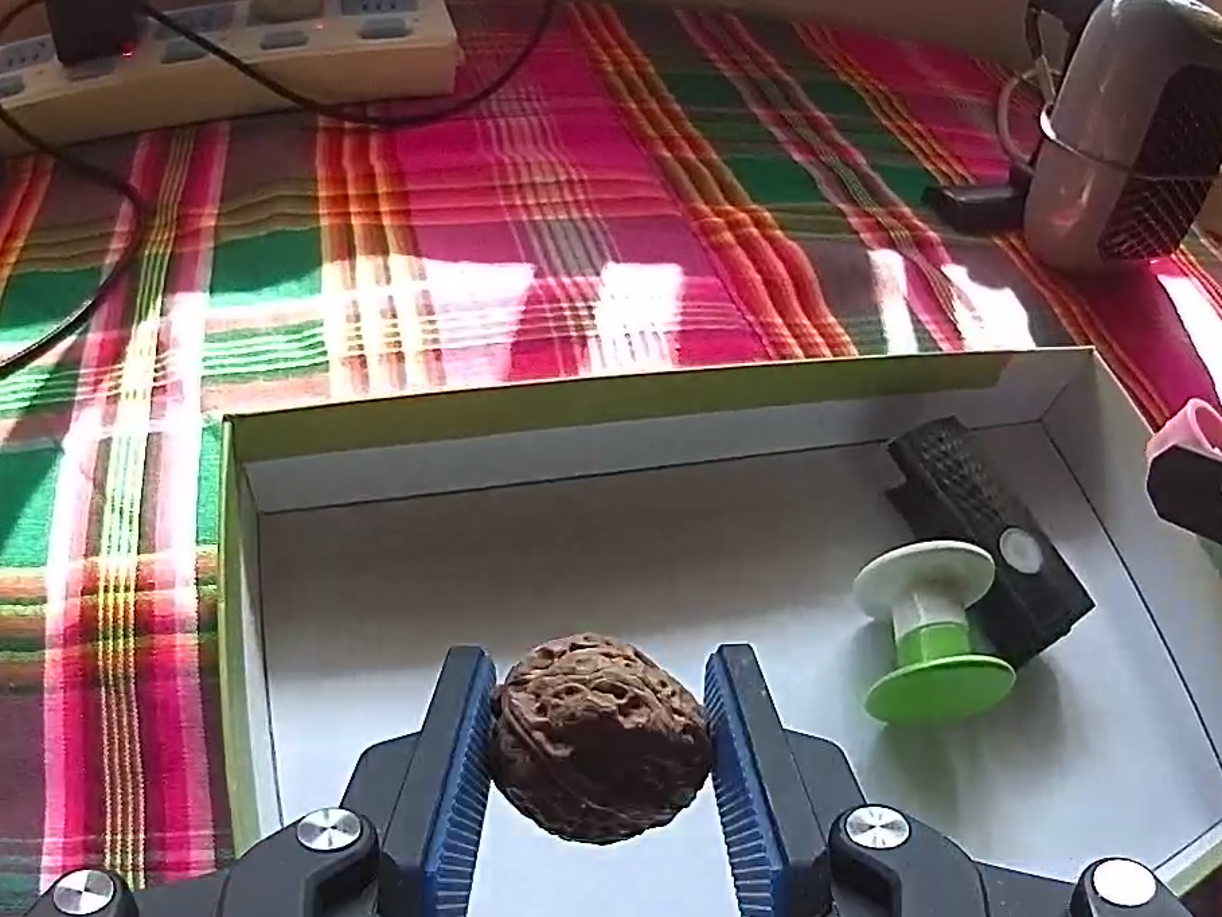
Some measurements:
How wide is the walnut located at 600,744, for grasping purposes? Around 0.030 metres across.
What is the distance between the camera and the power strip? About 0.292 metres.
